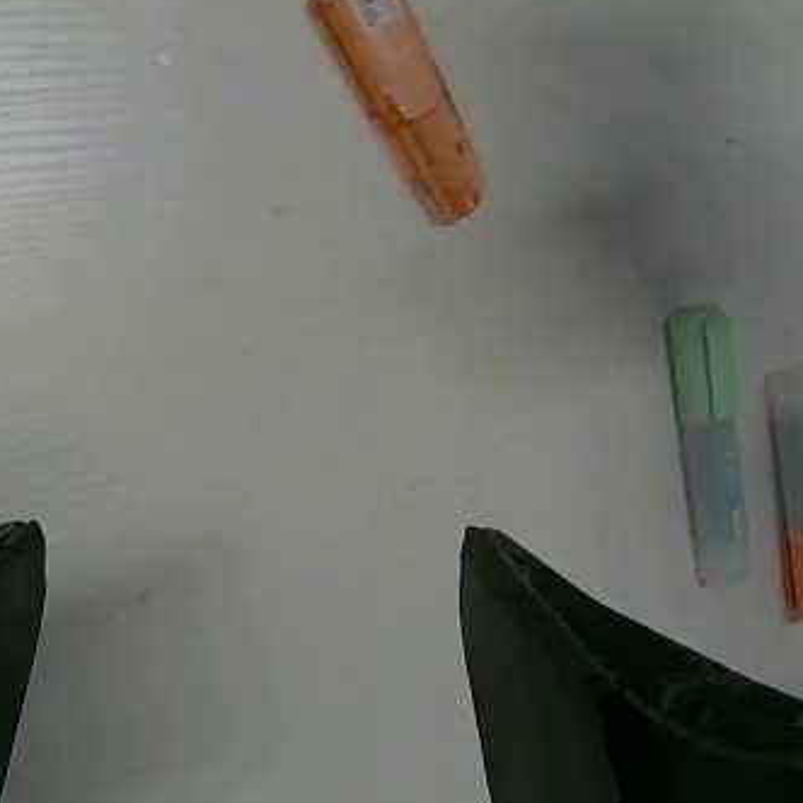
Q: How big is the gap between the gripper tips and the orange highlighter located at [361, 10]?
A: 19.4 cm
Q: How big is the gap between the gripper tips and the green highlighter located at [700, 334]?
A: 28.2 cm
